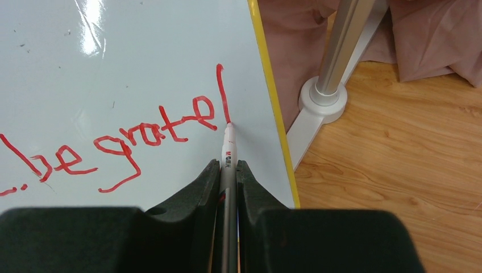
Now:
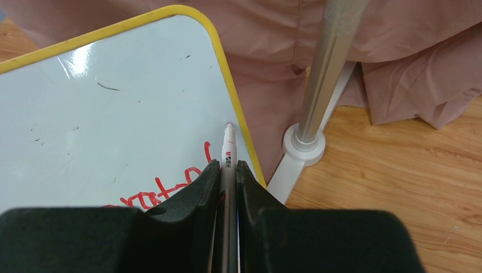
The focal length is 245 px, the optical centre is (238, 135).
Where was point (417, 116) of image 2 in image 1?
[453, 71]
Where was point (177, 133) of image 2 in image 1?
[185, 50]
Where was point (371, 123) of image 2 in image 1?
[398, 80]
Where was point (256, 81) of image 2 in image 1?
[272, 28]
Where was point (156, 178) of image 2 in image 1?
[159, 106]
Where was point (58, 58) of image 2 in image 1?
out of view
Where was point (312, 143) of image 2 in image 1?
[333, 95]
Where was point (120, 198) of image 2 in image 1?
[119, 129]
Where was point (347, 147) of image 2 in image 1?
[369, 104]
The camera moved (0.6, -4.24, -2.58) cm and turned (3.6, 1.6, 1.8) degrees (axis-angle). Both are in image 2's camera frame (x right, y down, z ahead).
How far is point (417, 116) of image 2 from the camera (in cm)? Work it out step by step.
Same point in image 1: (453, 71)
Lens distortion: small
With the camera's turn undone = (453, 71) rotated by (-3.6, -1.6, -1.8) degrees = (436, 82)
Parallax in y = 82 - 116 = -34 px
Pixels from centre = 82 - 135 = -53 px
Depth = (focal length · move down - pixels from centre · move ahead) / parallax = (245 · (-4.24) - (-53) · (-2.58)) / (-34) = (-1038.8 - 136.74) / (-34) = -1175.54 / (-34) = 34.6 cm
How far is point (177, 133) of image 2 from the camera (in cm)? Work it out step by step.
Same point in image 1: (185, 50)
Lens distortion: small
With the camera's turn undone = (185, 50) rotated by (-3.6, -1.6, -1.8) degrees = (177, 68)
Parallax in y = 68 - 133 = -65 px
Pixels from centre = 68 - 135 = -67 px
Depth = (focal length · move down - pixels from centre · move ahead) / parallax = (245 · (-4.24) - (-67) · (-2.58)) / (-65) = (-1038.8 - 172.86) / (-65) = -1211.66 / (-65) = 18.6 cm
